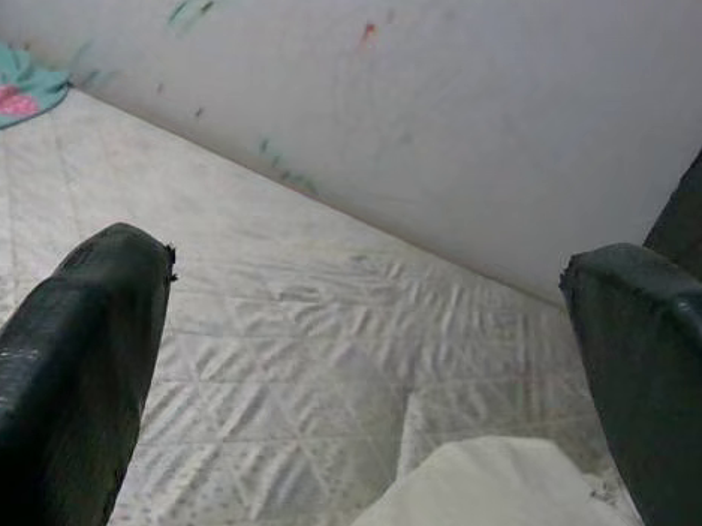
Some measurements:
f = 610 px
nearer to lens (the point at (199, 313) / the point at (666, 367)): the point at (666, 367)
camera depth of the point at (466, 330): 103.9 centimetres
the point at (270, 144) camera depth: 134.8 centimetres
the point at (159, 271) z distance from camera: 8.9 centimetres
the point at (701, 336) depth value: 7.2 centimetres
